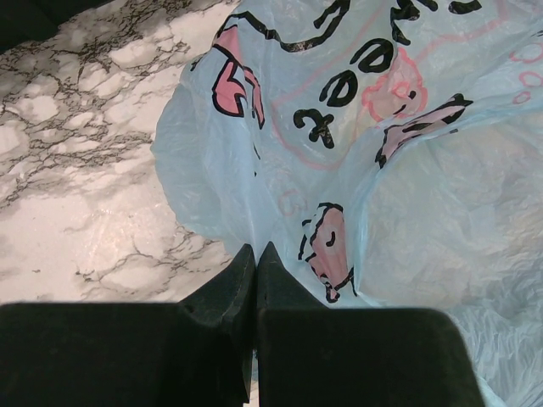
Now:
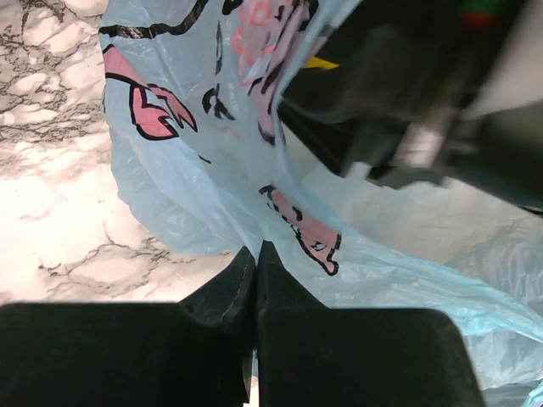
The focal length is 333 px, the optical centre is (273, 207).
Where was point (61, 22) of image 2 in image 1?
[108, 73]
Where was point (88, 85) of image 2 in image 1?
[126, 120]
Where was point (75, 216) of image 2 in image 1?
[109, 229]
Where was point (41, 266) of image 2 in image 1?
[77, 272]
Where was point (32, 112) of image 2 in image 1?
[80, 143]
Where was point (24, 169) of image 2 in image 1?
[70, 189]
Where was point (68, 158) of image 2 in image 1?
[106, 180]
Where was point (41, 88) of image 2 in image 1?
[88, 124]
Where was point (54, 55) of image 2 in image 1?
[101, 98]
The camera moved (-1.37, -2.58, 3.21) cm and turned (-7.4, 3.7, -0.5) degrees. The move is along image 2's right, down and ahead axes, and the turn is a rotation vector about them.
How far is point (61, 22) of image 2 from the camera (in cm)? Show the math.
Same point in image 1: (108, 73)
Lens distortion: small
With the camera's turn undone = (108, 73) rotated by (7.4, -3.7, 0.5) degrees = (70, 12)
Parallax in y = 12 - 22 = -10 px
Pixels from centre = 12 - 207 = -195 px
Depth = (focal length · move down - pixels from centre · move ahead) / parallax = (333 · (-2.58) - (-195) · 3.21) / (-10) = (-859.14 - (-625.95)) / (-10) = -233.19 / (-10) = 23.3 cm
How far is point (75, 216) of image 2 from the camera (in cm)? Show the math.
Same point in image 1: (109, 229)
Lens distortion: small
With the camera's turn undone = (109, 229) rotated by (7.4, -3.7, 0.5) degrees = (81, 184)
Parallax in y = 184 - 216 = -32 px
Pixels from centre = 184 - 207 = -23 px
Depth = (focal length · move down - pixels from centre · move ahead) / parallax = (333 · (-2.58) - (-23) · 3.21) / (-32) = (-859.14 - (-73.83)) / (-32) = -785.31 / (-32) = 24.5 cm
